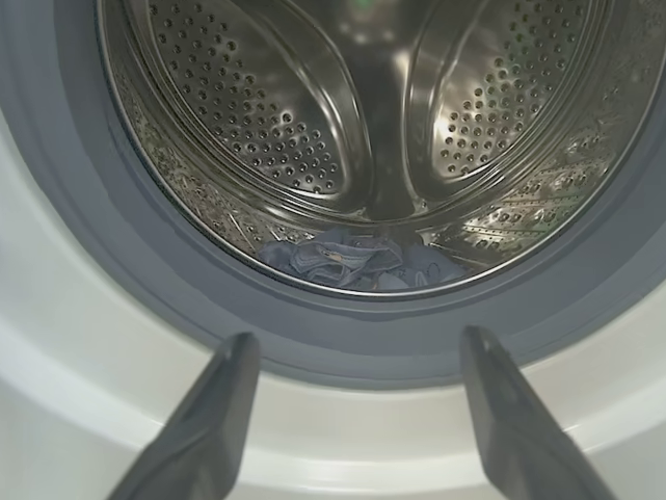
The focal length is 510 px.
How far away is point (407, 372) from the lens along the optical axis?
29.8 cm

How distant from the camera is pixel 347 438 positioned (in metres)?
0.326

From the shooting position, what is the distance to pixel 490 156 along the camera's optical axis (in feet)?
2.006

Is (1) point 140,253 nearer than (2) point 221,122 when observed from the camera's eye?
Yes

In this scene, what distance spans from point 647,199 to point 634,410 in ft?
0.424

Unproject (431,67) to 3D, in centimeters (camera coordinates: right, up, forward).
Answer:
(10.6, 19.7, 54.3)

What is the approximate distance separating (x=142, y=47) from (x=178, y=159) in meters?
0.124

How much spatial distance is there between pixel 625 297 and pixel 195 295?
0.752 ft

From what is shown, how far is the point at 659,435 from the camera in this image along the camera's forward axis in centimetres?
29.5

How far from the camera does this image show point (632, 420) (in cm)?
29.6

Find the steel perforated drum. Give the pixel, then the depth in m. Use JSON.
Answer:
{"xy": [385, 76], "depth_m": 0.549}

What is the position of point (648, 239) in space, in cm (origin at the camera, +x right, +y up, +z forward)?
(16.1, 0.5, 25.0)

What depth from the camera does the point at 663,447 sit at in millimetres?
303

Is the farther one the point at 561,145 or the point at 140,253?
the point at 561,145

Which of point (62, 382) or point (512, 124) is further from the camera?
point (512, 124)

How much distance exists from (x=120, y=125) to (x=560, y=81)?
47.5cm

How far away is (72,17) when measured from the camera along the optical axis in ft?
0.727

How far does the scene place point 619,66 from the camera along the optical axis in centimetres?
50.1
